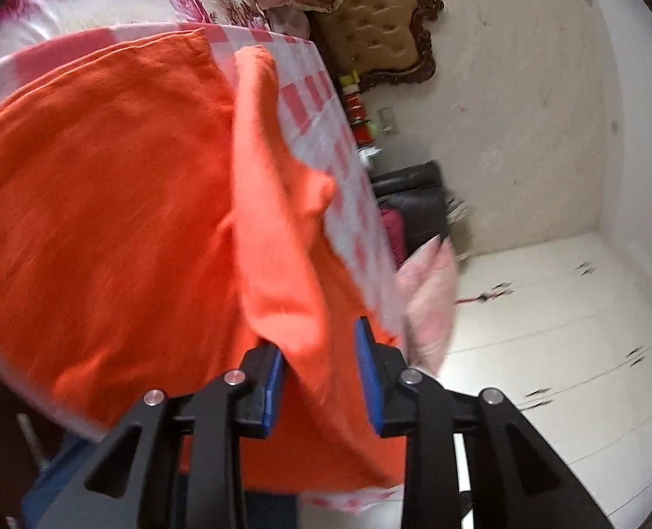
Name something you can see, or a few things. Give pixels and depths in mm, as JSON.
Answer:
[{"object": "pants", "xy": [104, 211], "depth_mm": 73}]

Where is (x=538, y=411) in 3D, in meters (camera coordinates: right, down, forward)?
(1.018, 0.711, 0.877)

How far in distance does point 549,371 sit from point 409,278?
939mm

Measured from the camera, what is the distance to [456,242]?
154.4 centimetres

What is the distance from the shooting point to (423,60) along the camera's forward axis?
1106mm

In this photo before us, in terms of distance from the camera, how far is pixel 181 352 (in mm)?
95

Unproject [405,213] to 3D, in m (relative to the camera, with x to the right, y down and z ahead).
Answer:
(0.415, -0.265, 1.383)

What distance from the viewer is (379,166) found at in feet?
5.284

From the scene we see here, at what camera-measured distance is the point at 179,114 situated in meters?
0.108

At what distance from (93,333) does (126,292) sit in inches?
0.82

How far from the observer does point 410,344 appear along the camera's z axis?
1271 millimetres

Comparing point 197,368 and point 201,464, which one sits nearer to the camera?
point 201,464

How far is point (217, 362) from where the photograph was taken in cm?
10.9

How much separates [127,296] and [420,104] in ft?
5.512

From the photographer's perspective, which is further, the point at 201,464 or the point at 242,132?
the point at 242,132

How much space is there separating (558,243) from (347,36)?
2.064 metres

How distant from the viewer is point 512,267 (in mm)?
1630

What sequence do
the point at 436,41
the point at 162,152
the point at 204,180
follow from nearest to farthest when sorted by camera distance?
the point at 162,152 < the point at 204,180 < the point at 436,41
